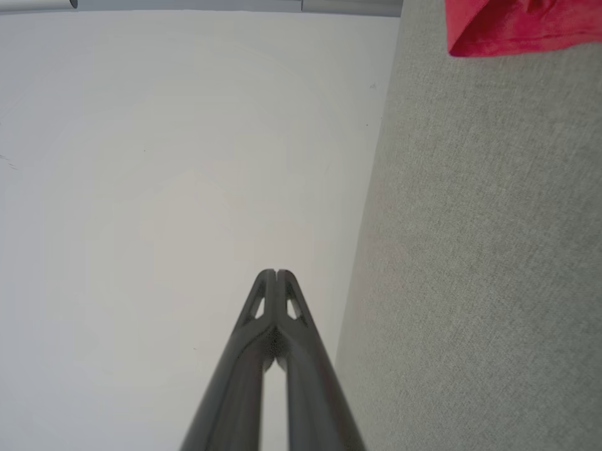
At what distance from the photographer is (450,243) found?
214 mm

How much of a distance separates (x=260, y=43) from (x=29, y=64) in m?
0.389

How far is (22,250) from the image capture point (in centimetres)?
56.6

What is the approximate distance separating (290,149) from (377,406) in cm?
41.9

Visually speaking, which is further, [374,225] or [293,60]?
[293,60]

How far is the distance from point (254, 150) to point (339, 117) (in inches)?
6.43

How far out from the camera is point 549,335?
14.6 centimetres

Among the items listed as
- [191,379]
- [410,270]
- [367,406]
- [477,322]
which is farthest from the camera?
[191,379]

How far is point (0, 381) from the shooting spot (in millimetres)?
647

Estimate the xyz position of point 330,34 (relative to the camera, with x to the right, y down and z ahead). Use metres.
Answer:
(0.049, -0.314, 0.509)

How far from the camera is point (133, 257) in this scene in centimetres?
60.5

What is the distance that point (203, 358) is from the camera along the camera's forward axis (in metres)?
0.716

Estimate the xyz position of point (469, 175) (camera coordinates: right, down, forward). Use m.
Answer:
(0.103, -0.030, 0.197)

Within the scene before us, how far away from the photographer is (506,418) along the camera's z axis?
16.7cm

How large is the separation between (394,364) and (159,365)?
2.063 feet

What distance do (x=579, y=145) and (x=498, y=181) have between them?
0.044 meters

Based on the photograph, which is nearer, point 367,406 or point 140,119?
point 367,406

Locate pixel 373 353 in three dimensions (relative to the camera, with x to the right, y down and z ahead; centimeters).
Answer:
(7.8, 14.0, 34.6)

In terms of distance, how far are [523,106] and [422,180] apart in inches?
3.78

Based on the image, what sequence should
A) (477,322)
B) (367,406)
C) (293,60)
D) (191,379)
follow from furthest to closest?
1. (191,379)
2. (293,60)
3. (367,406)
4. (477,322)

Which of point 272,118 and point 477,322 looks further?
point 272,118

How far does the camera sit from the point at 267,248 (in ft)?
2.034

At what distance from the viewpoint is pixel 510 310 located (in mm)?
165
